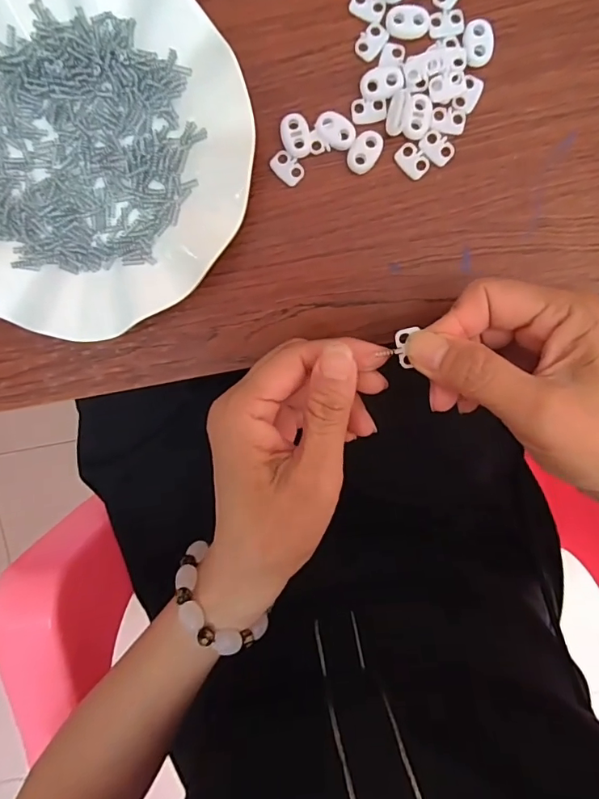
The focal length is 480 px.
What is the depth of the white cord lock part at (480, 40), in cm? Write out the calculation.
Edge pixels: (478, 18), (478, 68)
Actual size ~ 2.6 cm
Size in the image = 68 - 18 = 50 px
Distance = focal length * actual size / size in the image = 480 * 2.6 / 50 = 25.0 cm
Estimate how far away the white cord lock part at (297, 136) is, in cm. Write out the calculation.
Edge pixels: (287, 114), (303, 158)
Actual size ~ 2.5 cm
Size in the image = sqrt((303 - 287)**2 + (158 - 114)**2) = 47 px
Distance = focal length * actual size / size in the image = 480 * 2.5 / 47 = 25.5 cm
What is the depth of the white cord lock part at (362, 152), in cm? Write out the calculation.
Edge pixels: (376, 131), (353, 172)
Actual size ~ 2.5 cm
Size in the image = sqrt((376 - 353)**2 + (172 - 131)**2) = 47 px
Distance = focal length * actual size / size in the image = 480 * 2.5 / 47 = 25.5 cm
